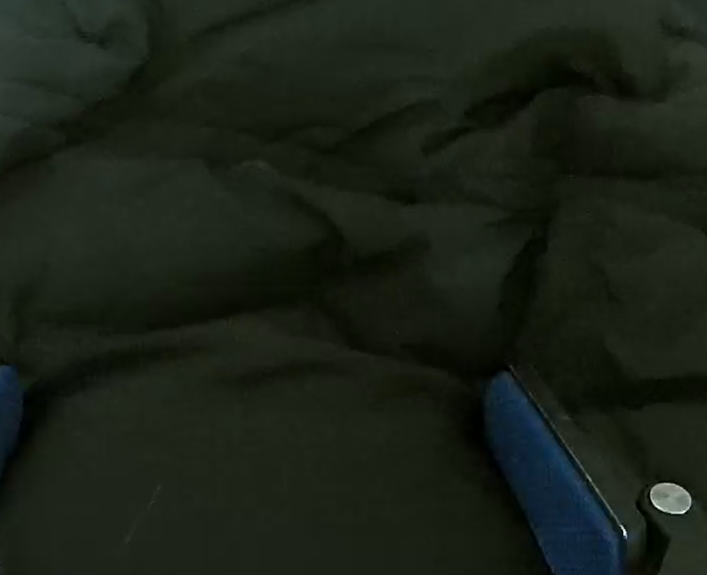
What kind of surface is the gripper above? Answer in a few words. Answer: Dark, rumpled fabric
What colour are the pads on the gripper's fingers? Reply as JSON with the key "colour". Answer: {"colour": "blue"}
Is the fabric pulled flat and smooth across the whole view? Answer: No, the fabric is wrinkled and bunched into folds.
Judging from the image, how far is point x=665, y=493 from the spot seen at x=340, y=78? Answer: roughly 9.7 centimetres
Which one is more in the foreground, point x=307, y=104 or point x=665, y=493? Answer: point x=665, y=493
